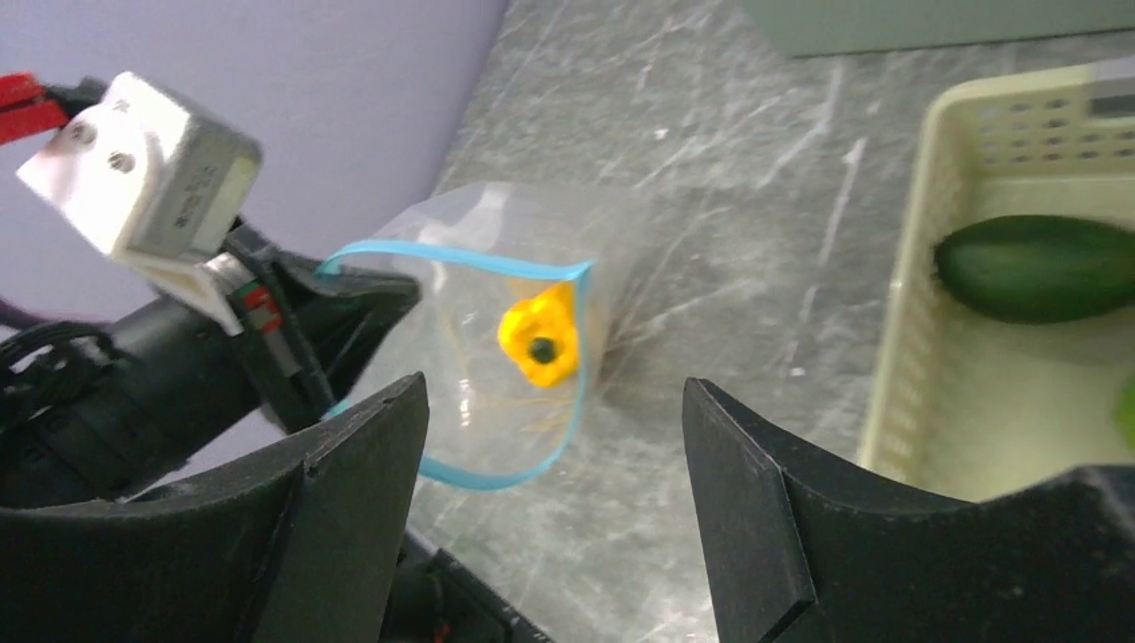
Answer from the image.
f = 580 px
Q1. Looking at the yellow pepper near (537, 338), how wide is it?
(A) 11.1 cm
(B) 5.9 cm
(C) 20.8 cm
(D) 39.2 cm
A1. B

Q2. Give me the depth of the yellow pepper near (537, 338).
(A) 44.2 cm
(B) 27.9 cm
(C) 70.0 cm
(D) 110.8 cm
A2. A

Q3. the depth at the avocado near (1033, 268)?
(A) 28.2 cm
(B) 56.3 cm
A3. A

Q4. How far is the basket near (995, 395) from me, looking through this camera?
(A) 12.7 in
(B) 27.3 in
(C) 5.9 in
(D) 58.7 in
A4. A

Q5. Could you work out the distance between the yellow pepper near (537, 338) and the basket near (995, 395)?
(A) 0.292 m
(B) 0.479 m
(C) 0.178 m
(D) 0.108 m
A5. A

